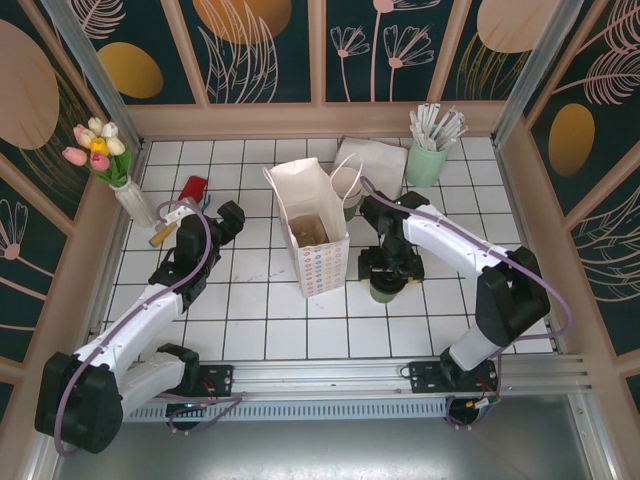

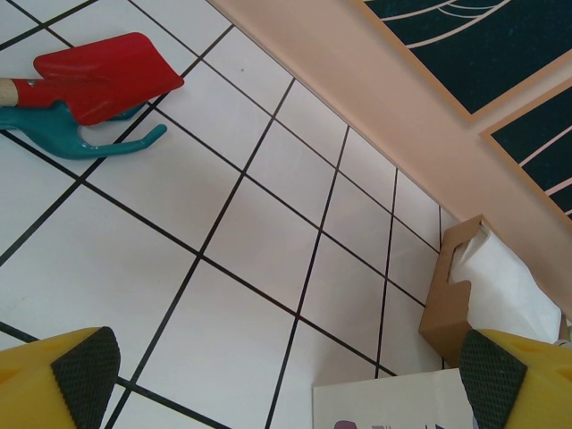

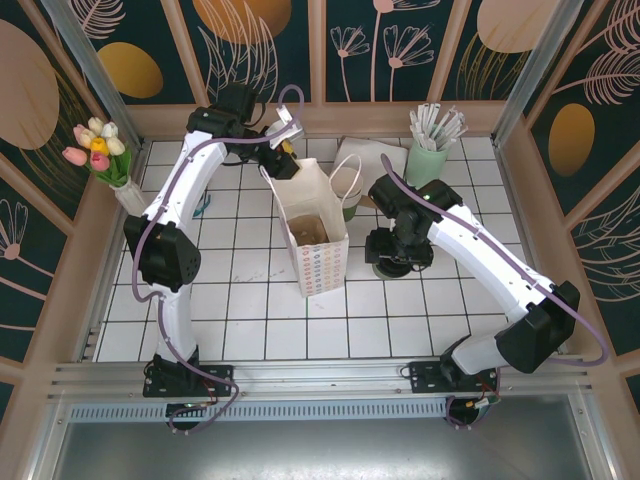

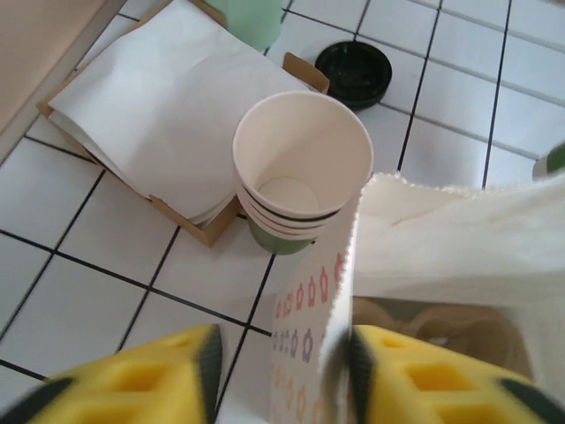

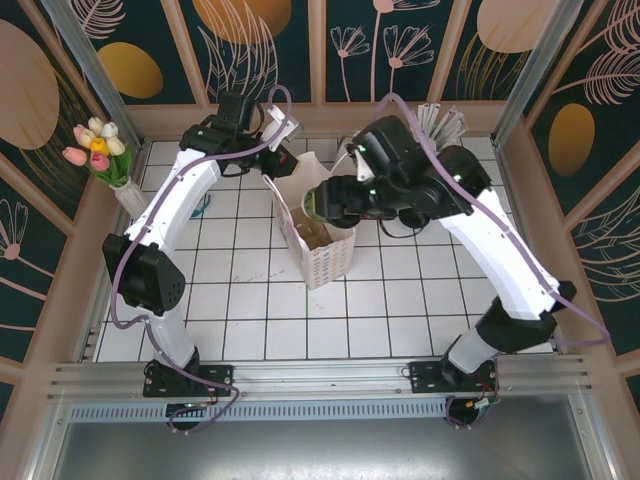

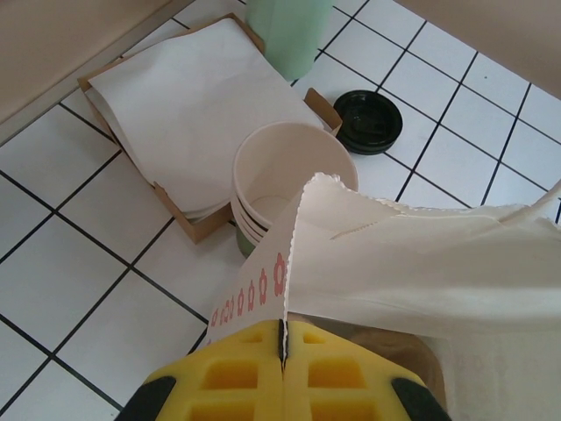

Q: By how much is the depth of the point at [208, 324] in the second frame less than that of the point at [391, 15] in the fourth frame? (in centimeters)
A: 23.2 centimeters
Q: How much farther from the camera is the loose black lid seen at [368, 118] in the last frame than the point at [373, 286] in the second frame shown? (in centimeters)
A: 6.9 centimeters
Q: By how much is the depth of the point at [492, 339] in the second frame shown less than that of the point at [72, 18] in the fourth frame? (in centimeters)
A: 34.7 centimeters
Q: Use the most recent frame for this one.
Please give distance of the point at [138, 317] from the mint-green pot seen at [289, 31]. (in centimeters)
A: 35.4 centimeters
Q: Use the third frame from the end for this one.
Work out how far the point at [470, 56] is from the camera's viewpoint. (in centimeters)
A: 47.2 centimeters
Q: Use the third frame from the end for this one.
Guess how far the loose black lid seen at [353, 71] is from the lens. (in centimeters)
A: 41.9 centimeters
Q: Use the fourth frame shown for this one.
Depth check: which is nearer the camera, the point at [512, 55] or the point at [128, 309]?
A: The point at [128, 309]
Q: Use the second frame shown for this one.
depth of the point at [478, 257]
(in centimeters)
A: 43.9 centimeters
